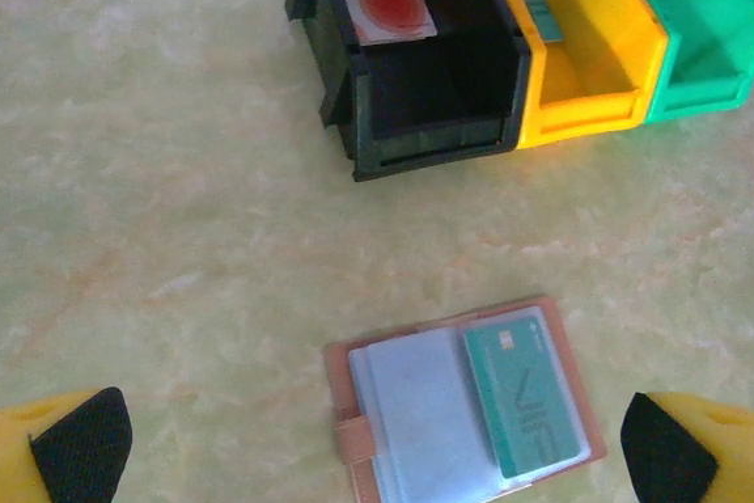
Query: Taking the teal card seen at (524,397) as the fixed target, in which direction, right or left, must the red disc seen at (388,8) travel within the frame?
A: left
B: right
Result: B
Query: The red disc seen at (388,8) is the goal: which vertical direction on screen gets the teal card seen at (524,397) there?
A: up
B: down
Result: A
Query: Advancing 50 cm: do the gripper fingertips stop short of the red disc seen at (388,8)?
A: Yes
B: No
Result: B
